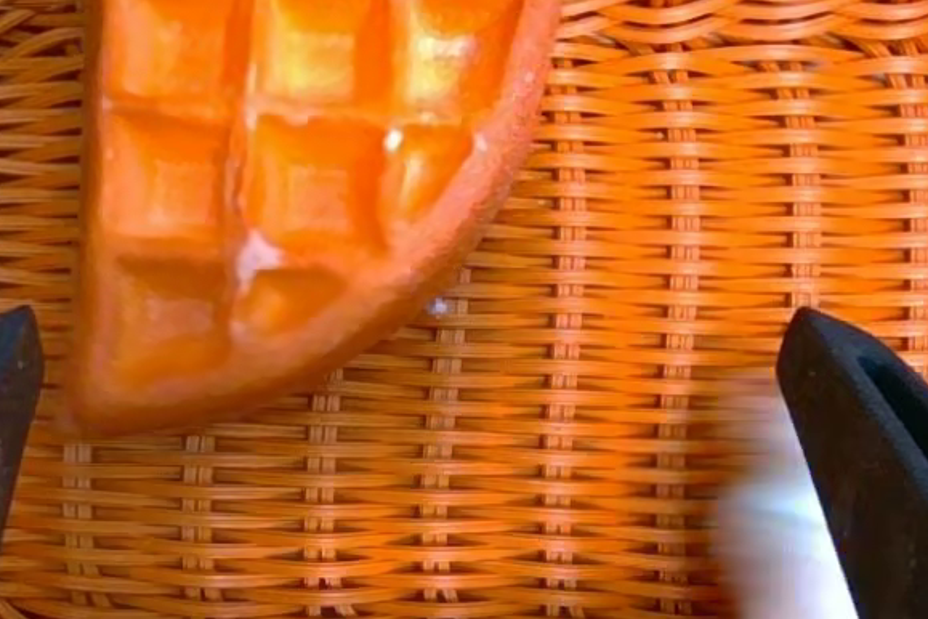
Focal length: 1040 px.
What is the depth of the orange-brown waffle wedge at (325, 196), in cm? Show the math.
True span ≈ 6.9 cm
Opposite edges: (83, 183), (498, 206)
Apparent span = √((498 − 83)² + (206 − 183)²) = 416 px
Distance from the camera = focal length × true span / apparent span = 1040 × 6.9 / 416 = 17.2 cm
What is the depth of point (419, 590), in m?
0.20
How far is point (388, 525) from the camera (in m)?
0.20
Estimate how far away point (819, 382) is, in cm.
11.4
